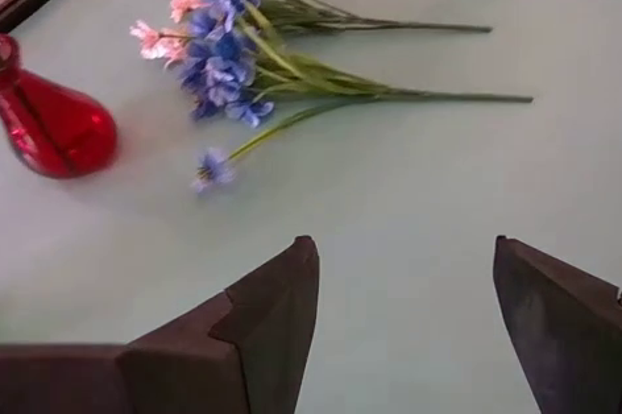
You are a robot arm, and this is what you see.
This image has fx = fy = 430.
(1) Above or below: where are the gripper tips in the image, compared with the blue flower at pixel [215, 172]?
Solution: Below.
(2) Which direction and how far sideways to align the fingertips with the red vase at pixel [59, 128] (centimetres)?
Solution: Left: 23 cm.
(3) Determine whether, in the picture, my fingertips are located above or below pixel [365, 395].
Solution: Above.
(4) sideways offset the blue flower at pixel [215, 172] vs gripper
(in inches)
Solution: Left: 5 in.
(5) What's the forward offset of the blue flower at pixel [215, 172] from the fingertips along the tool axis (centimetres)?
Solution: 19 cm.
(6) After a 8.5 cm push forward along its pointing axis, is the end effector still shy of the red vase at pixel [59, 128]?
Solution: Yes.
